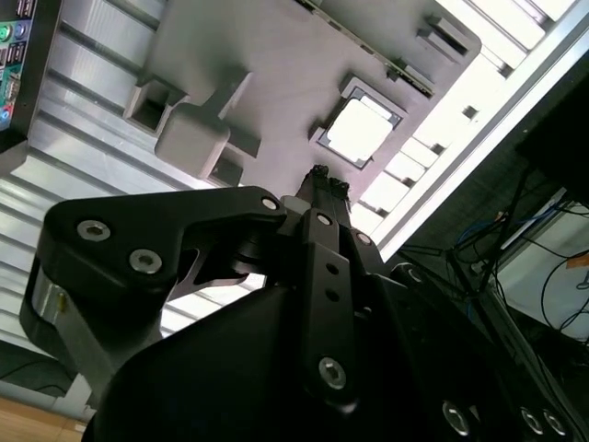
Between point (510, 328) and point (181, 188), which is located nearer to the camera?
point (181, 188)

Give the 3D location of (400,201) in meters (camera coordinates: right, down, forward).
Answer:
(0.106, -0.018, 0.360)

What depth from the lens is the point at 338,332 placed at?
0.074 m

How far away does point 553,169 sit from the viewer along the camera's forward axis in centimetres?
110.3

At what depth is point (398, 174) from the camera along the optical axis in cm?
34.5

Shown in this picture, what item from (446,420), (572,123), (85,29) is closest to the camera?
(446,420)

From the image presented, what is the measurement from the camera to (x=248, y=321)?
0.075m

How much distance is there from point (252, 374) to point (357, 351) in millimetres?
22

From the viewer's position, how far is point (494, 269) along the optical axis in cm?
128.7

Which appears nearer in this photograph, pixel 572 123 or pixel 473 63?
pixel 473 63

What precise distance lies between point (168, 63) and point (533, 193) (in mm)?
1348

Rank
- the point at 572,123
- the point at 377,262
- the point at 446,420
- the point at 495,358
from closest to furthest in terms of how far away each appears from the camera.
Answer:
1. the point at 446,420
2. the point at 495,358
3. the point at 377,262
4. the point at 572,123

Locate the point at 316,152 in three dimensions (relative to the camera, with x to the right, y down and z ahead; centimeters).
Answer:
(2.1, -5.9, 32.6)

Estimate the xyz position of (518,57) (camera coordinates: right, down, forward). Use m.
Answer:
(0.180, -0.129, 0.288)

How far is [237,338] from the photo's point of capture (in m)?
0.070

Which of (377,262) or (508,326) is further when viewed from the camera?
(508,326)

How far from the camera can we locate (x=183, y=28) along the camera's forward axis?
0.275m

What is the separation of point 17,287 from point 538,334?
1.850 metres

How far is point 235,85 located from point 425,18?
15.1 centimetres

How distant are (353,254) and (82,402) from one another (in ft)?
3.324

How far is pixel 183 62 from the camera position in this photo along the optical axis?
0.945 feet

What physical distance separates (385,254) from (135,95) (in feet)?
0.914

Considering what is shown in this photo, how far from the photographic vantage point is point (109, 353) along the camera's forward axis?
66 millimetres
